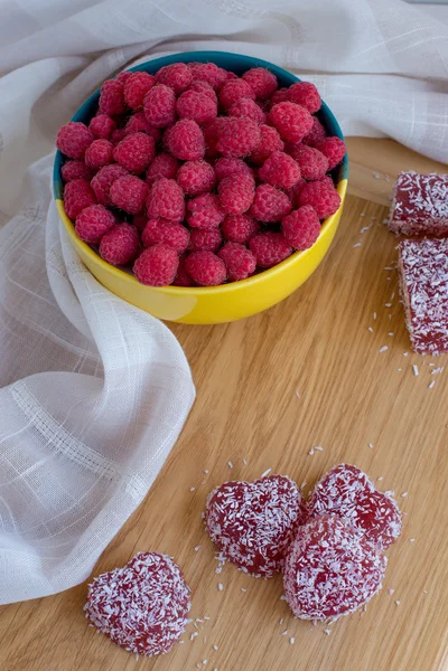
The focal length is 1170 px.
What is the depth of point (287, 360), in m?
0.636
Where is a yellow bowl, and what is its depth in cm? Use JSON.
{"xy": [226, 293], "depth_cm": 56.9}
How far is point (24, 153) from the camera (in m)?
0.693
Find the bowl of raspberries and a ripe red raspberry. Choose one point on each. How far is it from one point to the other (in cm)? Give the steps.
Bowl of raspberries: at (202, 183), depth ≈ 55.7 cm
Ripe red raspberry: at (166, 234), depth ≈ 55.1 cm
Offset in the image plane ≈ 3.0 cm
Depth offset = 55.7 − 55.1 = 0.6 cm
Total distance = √(offset in the image plane² + depth offset²) = √(3.0² + 0.6²) = 3.1 cm
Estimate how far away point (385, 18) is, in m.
0.649
